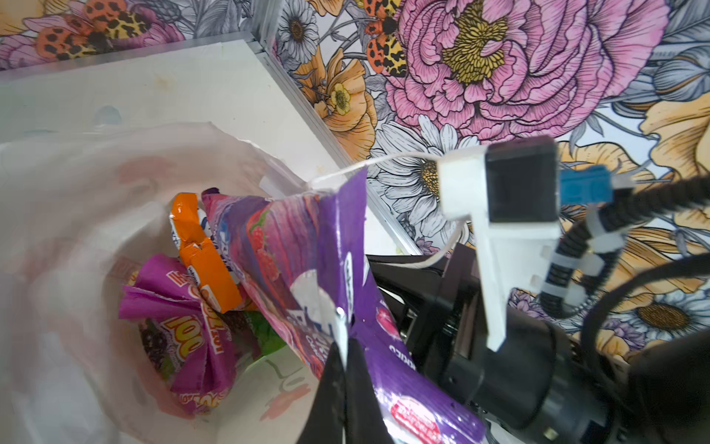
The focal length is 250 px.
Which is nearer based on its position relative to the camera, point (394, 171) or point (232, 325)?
point (232, 325)

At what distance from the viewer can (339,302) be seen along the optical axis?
3.34 inches

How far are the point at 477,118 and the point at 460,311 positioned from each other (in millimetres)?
381

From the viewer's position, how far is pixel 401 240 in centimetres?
62.3

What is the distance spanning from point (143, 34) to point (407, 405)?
0.626 metres

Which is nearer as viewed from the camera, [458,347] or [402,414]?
[402,414]

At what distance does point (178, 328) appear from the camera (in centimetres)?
24.6

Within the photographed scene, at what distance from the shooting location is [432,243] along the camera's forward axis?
0.628 metres

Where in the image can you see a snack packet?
(292,246)

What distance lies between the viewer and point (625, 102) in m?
0.314

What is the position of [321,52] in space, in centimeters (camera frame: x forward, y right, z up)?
(54.9, -5.4, 33.1)

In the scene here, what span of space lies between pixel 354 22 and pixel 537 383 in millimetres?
547

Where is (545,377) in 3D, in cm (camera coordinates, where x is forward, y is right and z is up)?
(12.6, 10.1, -7.8)

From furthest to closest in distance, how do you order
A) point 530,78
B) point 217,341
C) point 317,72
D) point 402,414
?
point 317,72 > point 530,78 > point 217,341 > point 402,414

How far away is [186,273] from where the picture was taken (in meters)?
0.237

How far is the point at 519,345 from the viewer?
13.4cm

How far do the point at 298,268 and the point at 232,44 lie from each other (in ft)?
1.972

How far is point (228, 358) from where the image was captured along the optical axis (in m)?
0.224
